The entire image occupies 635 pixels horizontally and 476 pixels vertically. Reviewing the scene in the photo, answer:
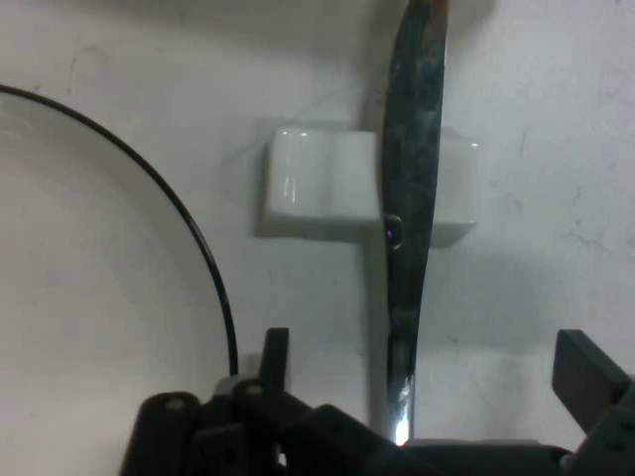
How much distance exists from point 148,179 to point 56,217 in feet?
0.122

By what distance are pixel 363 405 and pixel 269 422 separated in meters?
0.092

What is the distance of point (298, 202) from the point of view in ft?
0.636

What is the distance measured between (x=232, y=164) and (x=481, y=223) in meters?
0.089

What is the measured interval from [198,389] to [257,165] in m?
0.079

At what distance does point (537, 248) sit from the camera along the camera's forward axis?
21.0 centimetres

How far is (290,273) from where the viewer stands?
0.678 feet

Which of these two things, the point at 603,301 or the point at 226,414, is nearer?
the point at 226,414

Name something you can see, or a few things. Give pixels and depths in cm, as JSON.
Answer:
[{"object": "knife", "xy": [412, 178], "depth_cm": 19.1}]

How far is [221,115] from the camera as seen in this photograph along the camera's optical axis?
0.211 m

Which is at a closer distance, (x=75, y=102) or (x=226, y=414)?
(x=226, y=414)

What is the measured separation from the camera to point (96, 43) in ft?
0.698

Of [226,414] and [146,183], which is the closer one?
[226,414]

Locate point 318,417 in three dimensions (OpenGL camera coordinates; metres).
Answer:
(0.000, -0.034, -0.112)

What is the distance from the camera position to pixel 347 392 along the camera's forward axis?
20.3 centimetres

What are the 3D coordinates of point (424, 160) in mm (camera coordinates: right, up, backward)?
(34, 25, -191)

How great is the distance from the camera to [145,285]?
0.665 ft

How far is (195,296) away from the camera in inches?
7.95
